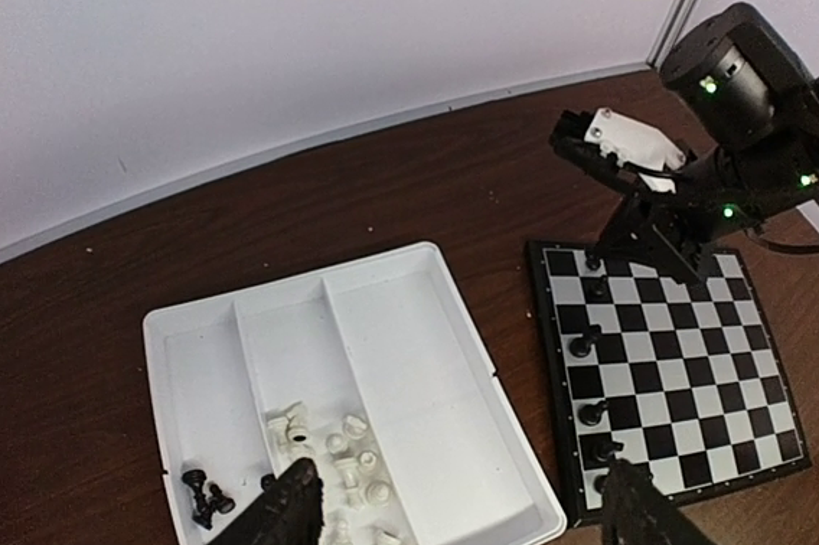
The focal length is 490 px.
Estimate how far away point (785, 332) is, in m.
0.492
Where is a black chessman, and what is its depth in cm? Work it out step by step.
Pixel: (581, 343)
Edges: (572, 355), (600, 327)
Size in pixels = sqrt((600 - 572)^2 + (355 - 327)^2) = 40 px
Real size ≈ 3.5 cm
Depth = focal length * real size / size in pixels = 490 * 3.5 / 40 = 42.9 cm
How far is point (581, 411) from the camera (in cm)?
38.5
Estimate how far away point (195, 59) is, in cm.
41.1
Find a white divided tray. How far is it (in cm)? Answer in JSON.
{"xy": [374, 339], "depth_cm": 41.2}
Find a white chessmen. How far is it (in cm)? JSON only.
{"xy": [390, 544], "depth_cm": 30.1}
